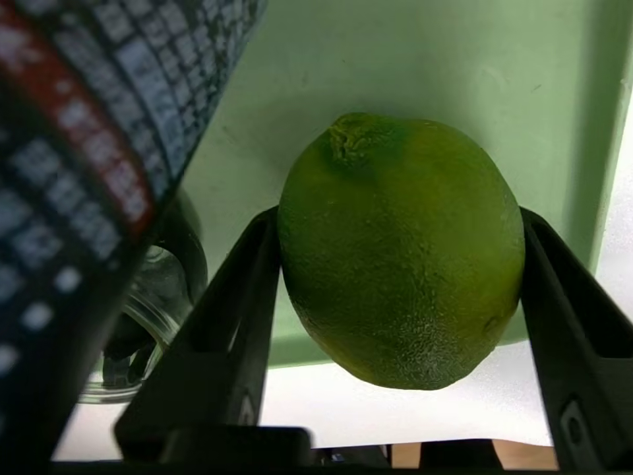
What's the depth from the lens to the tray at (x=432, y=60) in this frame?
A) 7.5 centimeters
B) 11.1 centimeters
B
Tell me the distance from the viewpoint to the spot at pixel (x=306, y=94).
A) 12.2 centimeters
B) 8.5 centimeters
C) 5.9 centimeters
A
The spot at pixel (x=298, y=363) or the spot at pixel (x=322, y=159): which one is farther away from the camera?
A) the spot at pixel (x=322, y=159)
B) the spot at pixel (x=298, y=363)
B
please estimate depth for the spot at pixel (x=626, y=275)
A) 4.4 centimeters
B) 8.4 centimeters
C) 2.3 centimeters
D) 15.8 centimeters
D
